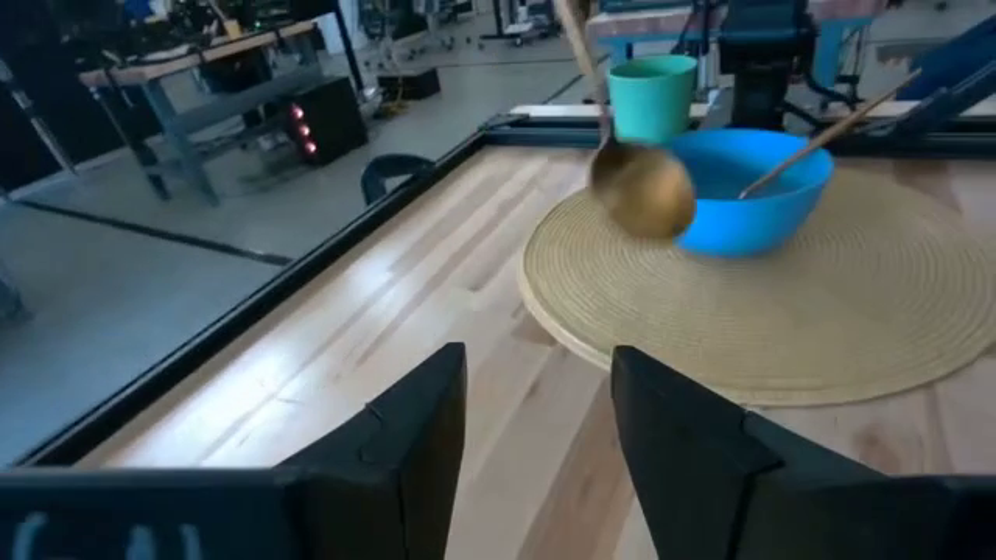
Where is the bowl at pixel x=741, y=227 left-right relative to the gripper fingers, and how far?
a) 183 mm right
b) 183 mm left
a) 183 mm right
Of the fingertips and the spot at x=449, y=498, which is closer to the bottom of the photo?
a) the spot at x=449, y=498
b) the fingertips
a) the spot at x=449, y=498
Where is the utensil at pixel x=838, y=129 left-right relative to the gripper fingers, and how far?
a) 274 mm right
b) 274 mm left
a) 274 mm right
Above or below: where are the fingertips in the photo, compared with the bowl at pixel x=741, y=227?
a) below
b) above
a) below
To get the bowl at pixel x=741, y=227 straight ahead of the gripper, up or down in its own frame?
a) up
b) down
b) down
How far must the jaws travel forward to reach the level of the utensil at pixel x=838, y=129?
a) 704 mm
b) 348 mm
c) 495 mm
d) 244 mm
b) 348 mm
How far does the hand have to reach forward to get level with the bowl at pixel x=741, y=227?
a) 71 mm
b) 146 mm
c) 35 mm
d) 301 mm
d) 301 mm
